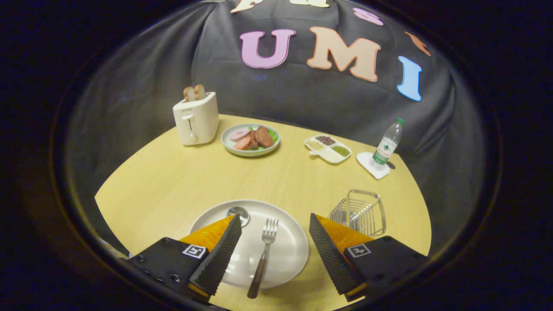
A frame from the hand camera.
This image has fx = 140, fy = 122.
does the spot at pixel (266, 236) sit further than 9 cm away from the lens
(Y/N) Y
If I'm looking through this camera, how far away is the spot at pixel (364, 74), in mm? It's roughly 435 mm from the lens.
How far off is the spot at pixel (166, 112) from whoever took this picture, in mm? Depth: 666 mm.
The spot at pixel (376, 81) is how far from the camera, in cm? I'd estimate 43.2 cm.
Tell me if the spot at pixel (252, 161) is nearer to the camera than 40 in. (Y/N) Y
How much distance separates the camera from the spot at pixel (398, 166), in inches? It's about 17.8 in away.
